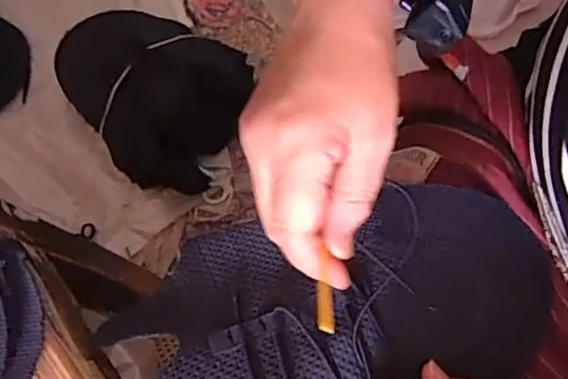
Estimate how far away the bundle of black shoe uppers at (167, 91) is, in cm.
78.0
